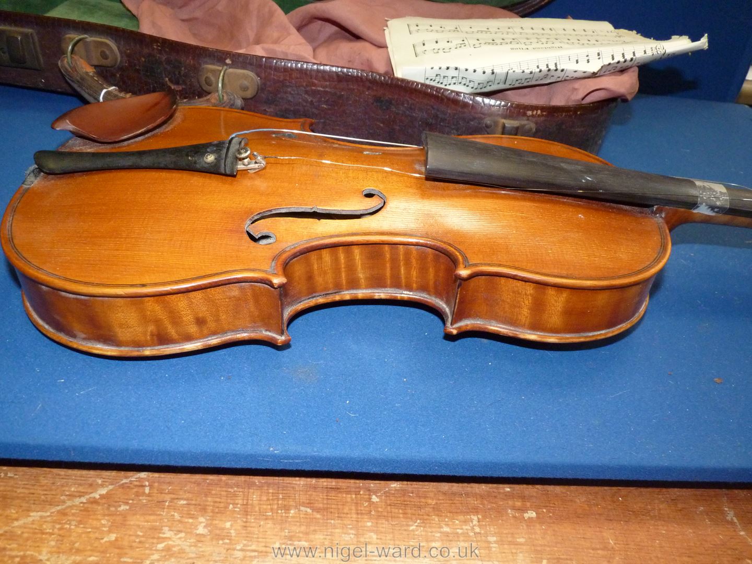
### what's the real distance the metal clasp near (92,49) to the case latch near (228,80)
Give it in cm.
That's roughly 10.1 cm.

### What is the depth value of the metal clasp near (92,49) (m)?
0.637 m from the camera.

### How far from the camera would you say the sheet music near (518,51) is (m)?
That's 0.618 m.

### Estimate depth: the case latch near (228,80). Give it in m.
About 0.623 m from the camera.

